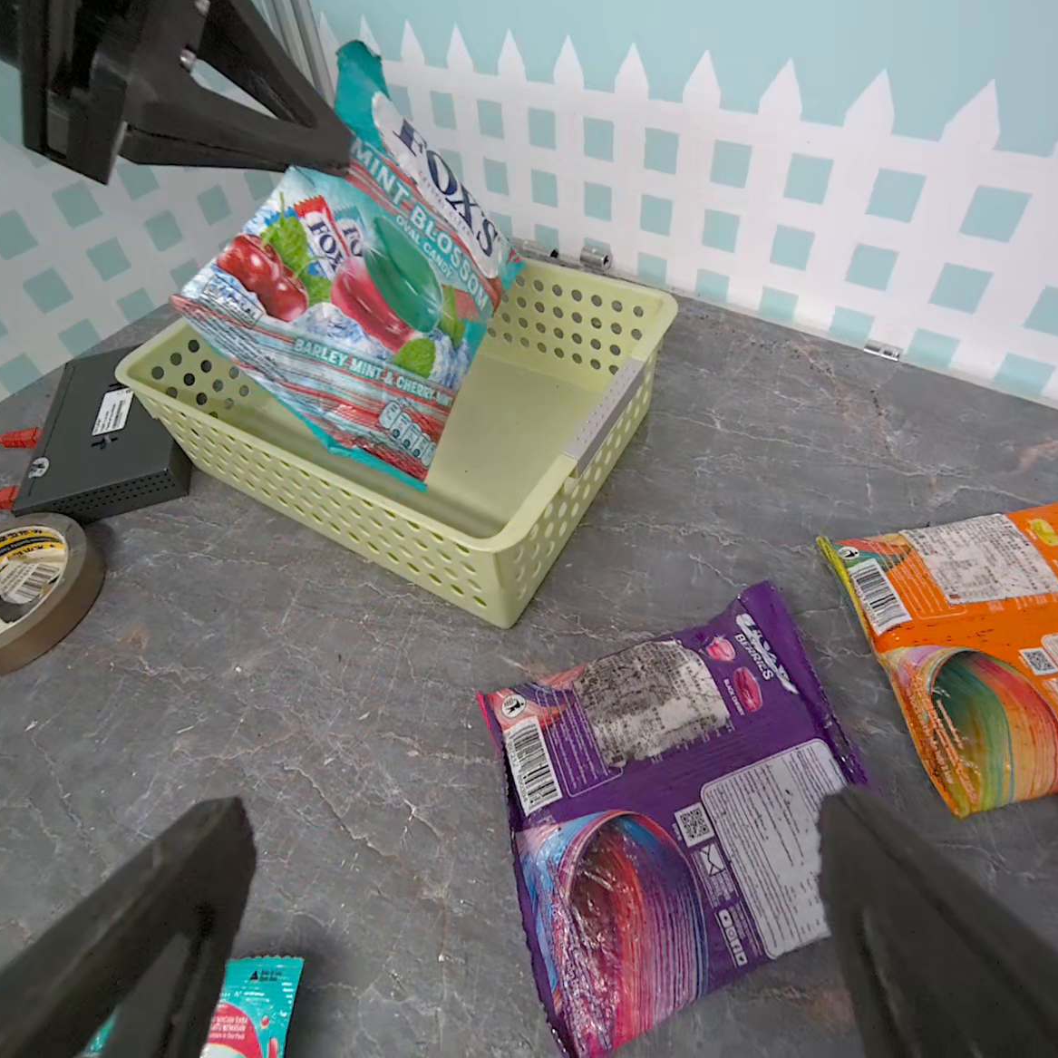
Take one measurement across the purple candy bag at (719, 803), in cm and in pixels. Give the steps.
Physical size ≈ 15.4 cm
Edges: (517, 884), (852, 751)
Size in pixels = sqrt((852 - 517)^2 + (884 - 751)^2) = 360 px
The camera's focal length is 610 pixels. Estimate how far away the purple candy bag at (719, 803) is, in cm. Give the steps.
Distance = focal length * physical size / size in pixels = 610 * 15.4 / 360 = 26.1 cm
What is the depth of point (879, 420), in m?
0.417
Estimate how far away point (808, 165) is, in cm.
45.2
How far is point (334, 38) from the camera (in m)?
0.639
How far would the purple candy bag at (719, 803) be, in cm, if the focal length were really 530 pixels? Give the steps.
Distance = focal length * physical size / size in pixels = 530 * 15.4 / 360 = 22.7 cm
